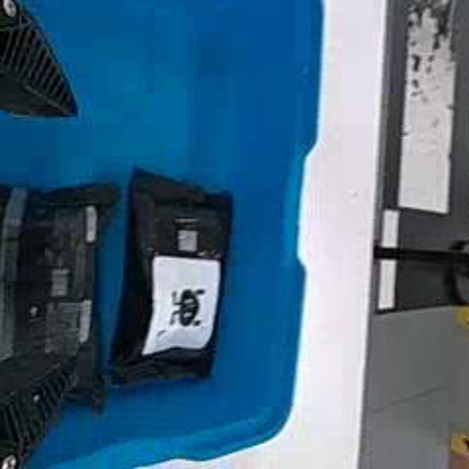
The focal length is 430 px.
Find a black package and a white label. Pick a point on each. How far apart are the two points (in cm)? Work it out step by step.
Black package: pixel (180, 217), depth: about 28.8 cm
White label: pixel (186, 278), depth: about 28.6 cm
Gap across the image: about 4.1 cm
Depth gap = 28.8 - 28.6 = 0.2 cm
Total distance = sqrt(gap across the image^2 + depth gap^2) = sqrt(4.1^2 + 0.2^2) = 4.1 cm
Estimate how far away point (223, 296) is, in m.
0.33
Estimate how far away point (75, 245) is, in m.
0.24
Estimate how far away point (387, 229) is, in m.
1.76
